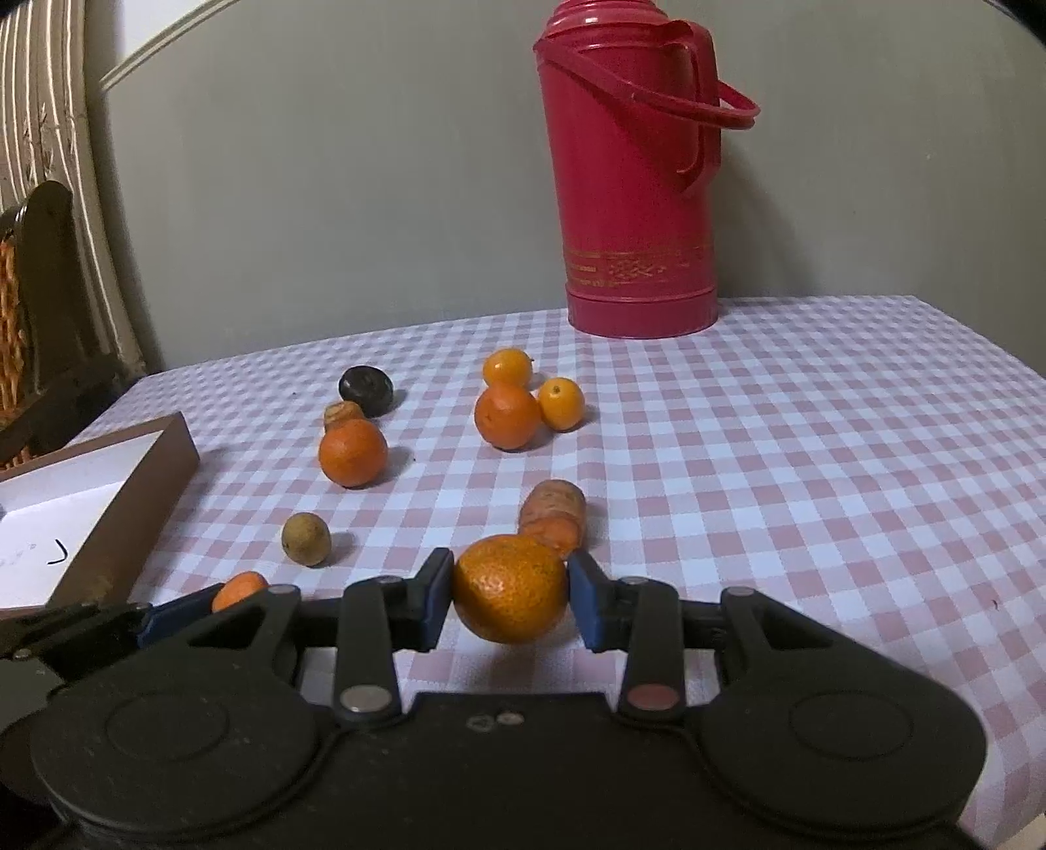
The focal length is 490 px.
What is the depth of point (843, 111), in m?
0.37
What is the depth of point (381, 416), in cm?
34.9
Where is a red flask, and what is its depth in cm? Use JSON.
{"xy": [633, 93], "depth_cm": 26.3}
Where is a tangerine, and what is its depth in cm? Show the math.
Position in the image: (506, 414)
Edges: (477, 399), (535, 432)
Apparent size = sqrt((535 - 477)^2 + (432 - 399)^2) = 67 px
Real size: about 3.7 cm
Depth = focal length * real size / apparent size = 490 * 3.7 / 67 = 27.1 cm
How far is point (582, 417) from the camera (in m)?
0.30
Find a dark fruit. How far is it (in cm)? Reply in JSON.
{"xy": [365, 385], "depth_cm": 34.0}
